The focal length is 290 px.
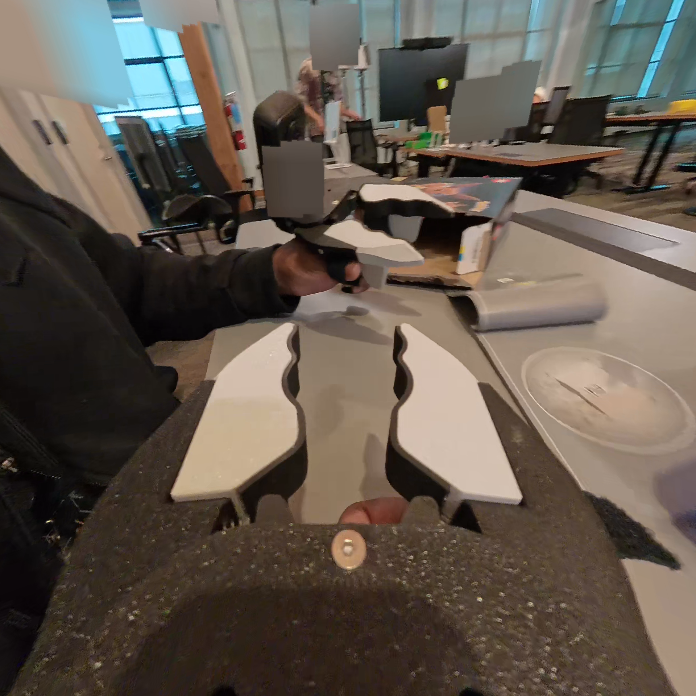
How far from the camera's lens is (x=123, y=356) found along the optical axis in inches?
10.07

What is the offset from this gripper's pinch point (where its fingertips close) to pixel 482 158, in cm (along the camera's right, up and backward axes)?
(108.9, 152.5, -221.7)

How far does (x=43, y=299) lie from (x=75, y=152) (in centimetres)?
369.5

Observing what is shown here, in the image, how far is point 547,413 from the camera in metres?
0.225

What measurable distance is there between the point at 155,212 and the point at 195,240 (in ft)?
3.128

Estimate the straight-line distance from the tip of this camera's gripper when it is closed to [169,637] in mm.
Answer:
118

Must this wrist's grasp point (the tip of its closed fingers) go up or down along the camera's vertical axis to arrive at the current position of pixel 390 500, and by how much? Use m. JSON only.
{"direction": "down", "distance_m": 0.106}

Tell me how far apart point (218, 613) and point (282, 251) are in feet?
1.085

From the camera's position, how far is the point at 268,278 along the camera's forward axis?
34.1 cm

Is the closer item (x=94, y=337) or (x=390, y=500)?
(x=390, y=500)

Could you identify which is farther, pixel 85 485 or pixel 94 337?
pixel 94 337

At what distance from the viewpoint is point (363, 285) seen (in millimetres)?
327

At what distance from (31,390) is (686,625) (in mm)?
381

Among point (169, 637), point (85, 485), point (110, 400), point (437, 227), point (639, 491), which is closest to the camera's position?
point (169, 637)

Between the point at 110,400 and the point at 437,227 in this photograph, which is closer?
the point at 110,400

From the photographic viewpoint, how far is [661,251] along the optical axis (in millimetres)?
432

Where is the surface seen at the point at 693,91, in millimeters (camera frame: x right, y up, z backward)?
(5184, 3856, -4384)

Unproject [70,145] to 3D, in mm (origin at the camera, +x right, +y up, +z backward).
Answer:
(-2437, 1776, -2562)

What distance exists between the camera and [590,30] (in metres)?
4.908

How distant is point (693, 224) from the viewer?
2.635m

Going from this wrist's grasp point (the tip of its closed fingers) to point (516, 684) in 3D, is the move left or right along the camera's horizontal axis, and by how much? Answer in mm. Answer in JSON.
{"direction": "right", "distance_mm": 22}

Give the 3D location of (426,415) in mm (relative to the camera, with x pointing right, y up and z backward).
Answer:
(22, -19, -81)

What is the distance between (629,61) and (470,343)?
8.085m

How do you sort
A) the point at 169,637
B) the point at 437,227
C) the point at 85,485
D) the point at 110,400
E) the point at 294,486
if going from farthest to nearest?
1. the point at 437,227
2. the point at 110,400
3. the point at 85,485
4. the point at 294,486
5. the point at 169,637

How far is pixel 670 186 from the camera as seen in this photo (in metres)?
3.596

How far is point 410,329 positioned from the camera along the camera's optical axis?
0.120 meters

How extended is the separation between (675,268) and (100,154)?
437.2 cm
